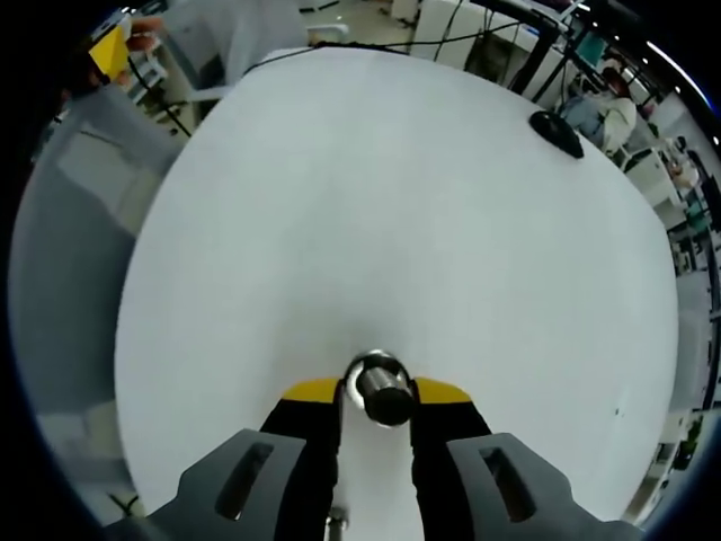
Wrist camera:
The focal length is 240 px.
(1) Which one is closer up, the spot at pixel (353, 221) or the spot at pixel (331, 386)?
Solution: the spot at pixel (331, 386)
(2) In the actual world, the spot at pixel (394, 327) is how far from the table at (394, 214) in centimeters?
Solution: 8.1 cm
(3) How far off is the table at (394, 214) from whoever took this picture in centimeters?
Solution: 17.2 cm
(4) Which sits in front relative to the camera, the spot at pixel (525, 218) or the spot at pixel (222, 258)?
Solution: the spot at pixel (222, 258)
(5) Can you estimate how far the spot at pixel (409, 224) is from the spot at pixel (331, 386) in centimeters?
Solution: 12.3 cm
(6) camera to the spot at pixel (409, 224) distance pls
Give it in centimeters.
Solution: 17.1 cm
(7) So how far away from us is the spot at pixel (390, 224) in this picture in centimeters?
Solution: 16.9 cm
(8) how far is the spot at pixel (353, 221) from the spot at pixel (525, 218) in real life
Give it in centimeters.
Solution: 15.9 cm
